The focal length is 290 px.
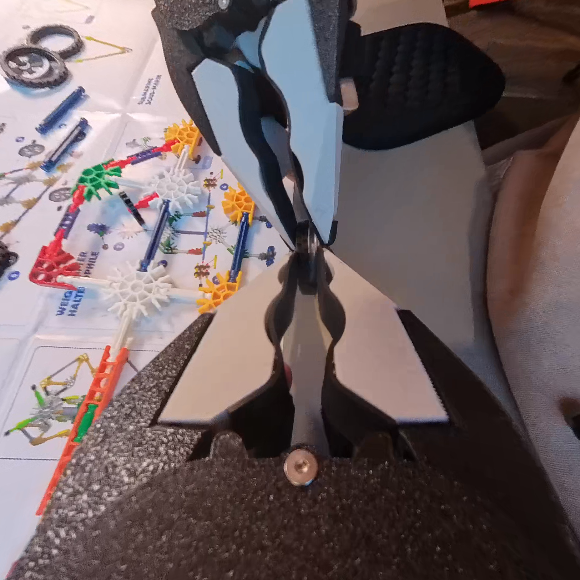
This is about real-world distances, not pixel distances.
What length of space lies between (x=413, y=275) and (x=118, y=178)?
211mm

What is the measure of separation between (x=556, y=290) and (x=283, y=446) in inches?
6.24

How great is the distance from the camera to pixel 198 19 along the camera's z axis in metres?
0.13

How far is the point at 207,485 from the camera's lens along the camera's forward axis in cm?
5.1

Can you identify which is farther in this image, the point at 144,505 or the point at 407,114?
the point at 407,114

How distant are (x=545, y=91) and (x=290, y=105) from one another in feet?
6.38

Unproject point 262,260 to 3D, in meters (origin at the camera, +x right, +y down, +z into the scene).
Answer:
(-0.017, -0.021, 0.195)

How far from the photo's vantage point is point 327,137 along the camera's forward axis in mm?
127

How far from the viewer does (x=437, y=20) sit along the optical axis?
312 mm

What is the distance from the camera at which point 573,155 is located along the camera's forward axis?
13.6cm

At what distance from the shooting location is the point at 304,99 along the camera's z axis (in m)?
0.12

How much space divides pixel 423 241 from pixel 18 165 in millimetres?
304

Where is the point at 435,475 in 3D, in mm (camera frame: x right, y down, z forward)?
(26, 33, 50)

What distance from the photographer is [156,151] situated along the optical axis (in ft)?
0.71

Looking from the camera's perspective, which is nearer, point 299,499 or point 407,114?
point 299,499

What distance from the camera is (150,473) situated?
5.7 cm

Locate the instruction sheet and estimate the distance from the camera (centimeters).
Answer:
(15, 324), 18.0 centimeters

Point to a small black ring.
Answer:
(306, 250)

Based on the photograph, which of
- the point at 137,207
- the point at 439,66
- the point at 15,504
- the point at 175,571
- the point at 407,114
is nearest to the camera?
the point at 175,571
